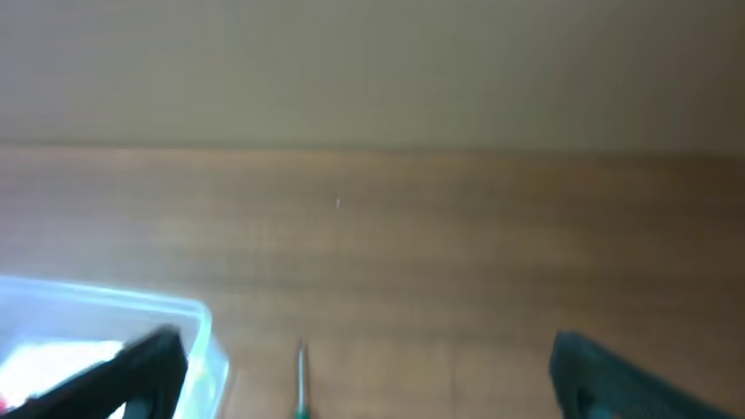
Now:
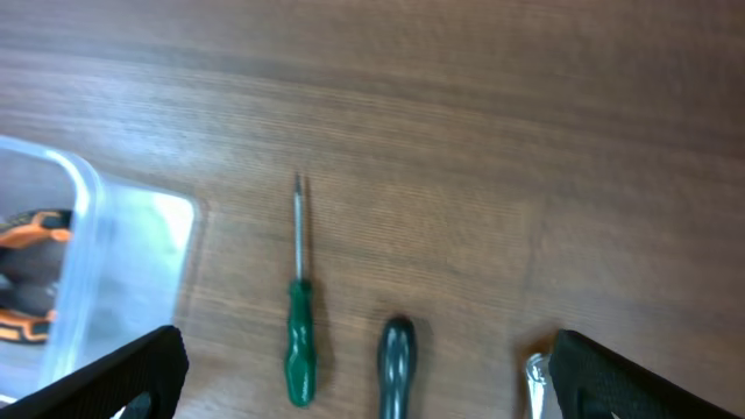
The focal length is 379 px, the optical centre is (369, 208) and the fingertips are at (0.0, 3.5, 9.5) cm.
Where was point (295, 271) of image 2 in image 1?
[297, 406]
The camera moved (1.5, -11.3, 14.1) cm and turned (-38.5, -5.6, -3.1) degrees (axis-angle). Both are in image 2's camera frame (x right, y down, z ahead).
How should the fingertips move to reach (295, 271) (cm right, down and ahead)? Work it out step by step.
In image 1: (297, 406)
Lens distortion: small
Without the rotation = (297, 406) rotated by (38.5, 5.6, 3.1) degrees = (338, 131)
Parallax in y = 131 - 271 = -140 px
Pixels from centre = 131 - 208 = -77 px
Depth = (focal length × move down - pixels from centre × move ahead) / parallax = (379 × (-11.3) - (-77) × 14.1) / (-140) = (-4282.7 - (-1085.7)) / (-140) = -3197 / (-140) = 22.8 cm
Right of the camera = (x - centre x) × depth / focal length = (295 - 369) × 22.8 / 379 = -4.5 cm
Down from the camera = (y - centre y) × depth / focal length = (271 - 208) × 22.8 / 379 = 3.8 cm
From the fingertips = (right, down, depth) - fingertips = (-4.5, 3.8, 22.8) - (0.0, 3.5, 9.5) = (-4.5, 0.3, 13.3) cm
Is that point where the fingertips would close? no
